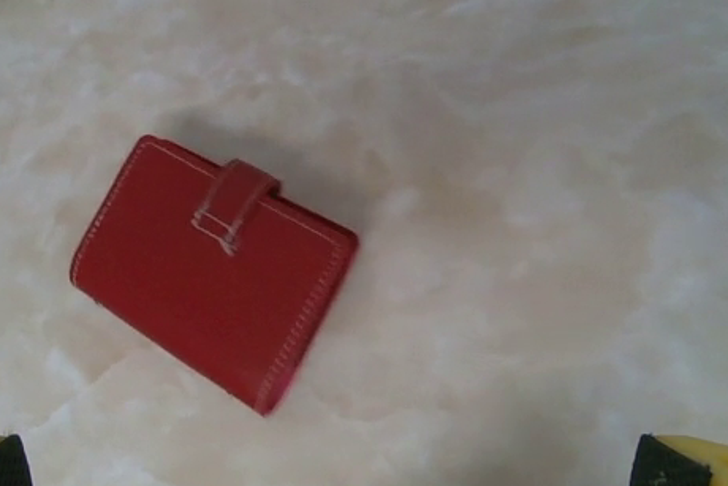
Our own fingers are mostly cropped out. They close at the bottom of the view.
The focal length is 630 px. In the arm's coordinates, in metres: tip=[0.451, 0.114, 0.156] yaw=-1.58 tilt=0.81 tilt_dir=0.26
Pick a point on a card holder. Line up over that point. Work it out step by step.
Card holder: pixel (212, 269)
Spot straight below the gripper: (434, 451)
Offset right in the picture ~ -0.079 m
Offset up in the picture ~ 0.066 m
Picture right, in the arm's axes = (cos(yaw), sin(yaw)) = (cos(-1.58), sin(-1.58)) = (-0.009, -1.000)
Picture up, in the arm's axes = (-sin(yaw), cos(yaw)) = (1.000, -0.009)
Move = offset right * picture right + offset up * picture up = -0.079 * (-0.009, -1.000) + 0.066 * (1.000, -0.009) = (0.067, 0.078) m
Target = tip + move = (0.451, 0.114) + (0.067, 0.078) = (0.518, 0.192) m
Distance to move = sqrt(0.067**2 + 0.078**2) = 0.103 m
Lined up already (within 0.02 m)? 0.103 >= 0.02, so no
